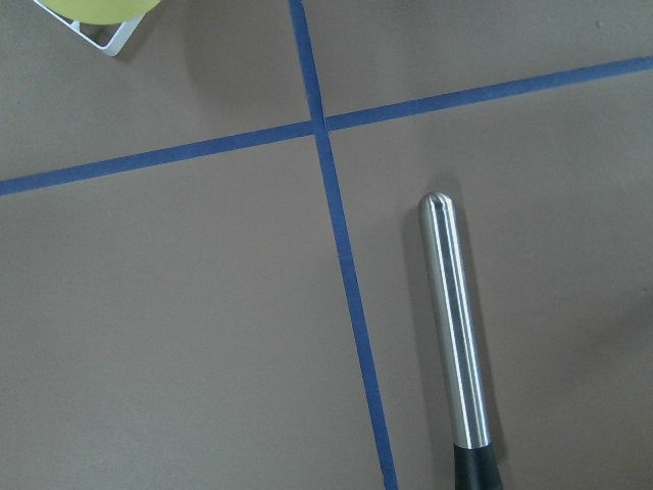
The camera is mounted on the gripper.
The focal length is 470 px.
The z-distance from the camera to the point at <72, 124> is 0.323 m.
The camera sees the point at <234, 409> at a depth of 0.336 m.
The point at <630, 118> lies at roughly 0.334 m from the camera.
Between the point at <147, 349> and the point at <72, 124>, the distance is 0.163 m.
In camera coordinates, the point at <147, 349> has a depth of 0.332 m.
